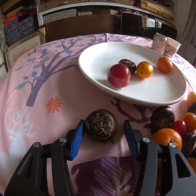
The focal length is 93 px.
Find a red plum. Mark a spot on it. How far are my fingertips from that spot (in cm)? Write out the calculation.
Where the fingertips would meet: at (103, 123), depth ≈ 13.1 cm
Red plum: at (119, 75), depth ≈ 13.5 cm
Forward = object depth - fingertip depth = 13.5 - 13.1 = 0.4 cm
Right of the fingertips ≈ 2.2 cm
Down from the fingertips ≈ -7.1 cm
Distance = sqrt(forward^2 + right^2 + down^2) = sqrt(0.4^2 + 2.2^2 + (-7.1)^2) = 7.4 cm
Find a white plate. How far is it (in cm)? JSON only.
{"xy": [158, 96], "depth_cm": 15.2}
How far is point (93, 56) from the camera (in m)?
0.22
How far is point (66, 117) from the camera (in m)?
0.13
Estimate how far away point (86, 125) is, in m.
0.11
